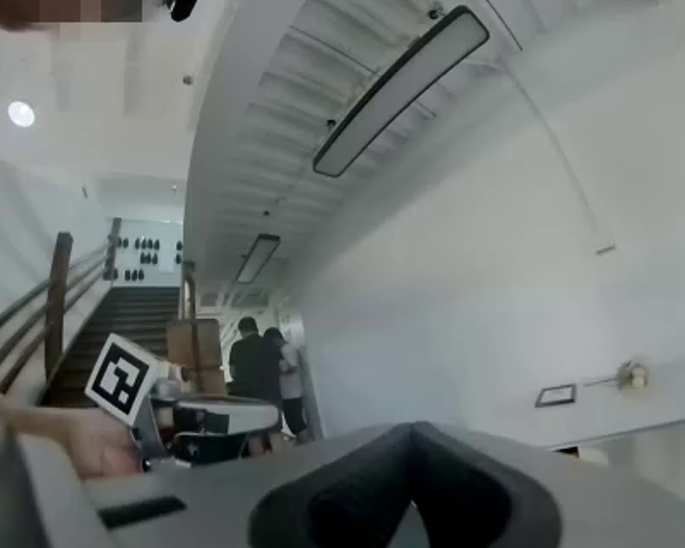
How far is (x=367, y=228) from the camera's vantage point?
2254mm

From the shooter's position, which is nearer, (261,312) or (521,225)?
(521,225)

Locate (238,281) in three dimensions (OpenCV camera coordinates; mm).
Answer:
(-1396, 92, 3511)

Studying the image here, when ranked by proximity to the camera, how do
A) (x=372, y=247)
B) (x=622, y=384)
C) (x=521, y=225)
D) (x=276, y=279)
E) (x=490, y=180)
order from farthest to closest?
(x=276, y=279) > (x=372, y=247) > (x=490, y=180) > (x=521, y=225) > (x=622, y=384)

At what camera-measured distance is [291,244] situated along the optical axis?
3.48 meters

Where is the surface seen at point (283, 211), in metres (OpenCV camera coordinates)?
(-0.627, -0.651, 2.749)

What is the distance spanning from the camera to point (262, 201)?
2532 millimetres

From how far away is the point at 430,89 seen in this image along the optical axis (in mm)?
1465

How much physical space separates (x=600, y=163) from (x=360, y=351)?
7.060 feet

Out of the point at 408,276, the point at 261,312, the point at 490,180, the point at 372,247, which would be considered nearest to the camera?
the point at 490,180

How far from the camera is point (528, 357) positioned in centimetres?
100.1

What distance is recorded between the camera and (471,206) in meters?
1.36

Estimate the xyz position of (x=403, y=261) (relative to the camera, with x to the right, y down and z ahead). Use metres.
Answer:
(0.435, -0.097, 1.831)

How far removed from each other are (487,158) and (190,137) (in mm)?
2073

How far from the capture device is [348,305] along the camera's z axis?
2434 mm

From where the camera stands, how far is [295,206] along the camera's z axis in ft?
8.80

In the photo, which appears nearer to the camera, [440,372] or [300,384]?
[440,372]

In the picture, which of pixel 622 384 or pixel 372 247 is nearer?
pixel 622 384

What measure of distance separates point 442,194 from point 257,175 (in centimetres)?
152.7

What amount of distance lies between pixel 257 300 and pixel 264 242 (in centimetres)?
244.6

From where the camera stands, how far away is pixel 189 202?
6.612 feet

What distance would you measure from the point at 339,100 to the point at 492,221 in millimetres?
1242

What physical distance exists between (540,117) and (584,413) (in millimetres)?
1426
